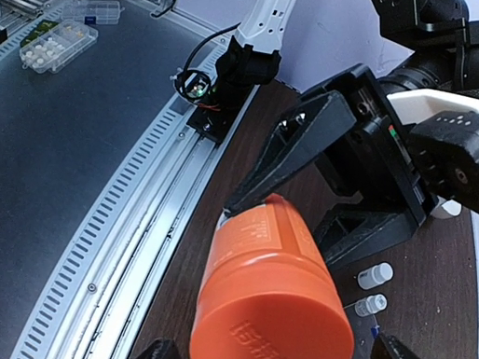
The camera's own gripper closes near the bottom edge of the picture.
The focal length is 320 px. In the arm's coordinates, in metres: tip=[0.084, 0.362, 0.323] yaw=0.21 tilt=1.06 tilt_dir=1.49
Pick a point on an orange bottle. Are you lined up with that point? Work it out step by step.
Orange bottle: pixel (271, 340)
Spot straight below the gripper: (276, 356)
Gap right in the picture ~ -0.006 m
Gap up in the picture ~ 0.004 m
Picture right, in the arm's axes = (cos(yaw), sin(yaw)) = (cos(0.21), sin(0.21)) = (0.978, 0.208)
Picture up, in the arm's axes = (-sin(yaw), cos(yaw)) = (-0.208, 0.978)
Move = gap right * picture right + gap up * picture up = -0.006 * (0.978, 0.208) + 0.004 * (-0.208, 0.978) = (-0.007, 0.003) m
New position = tip + move = (0.084, 0.362) + (-0.007, 0.003) = (0.077, 0.365) m
Distance to move = sqrt((-0.007)**2 + 0.003**2) = 0.008 m
Lined up (within 0.02 m)? 0.008 < 0.02, so yes
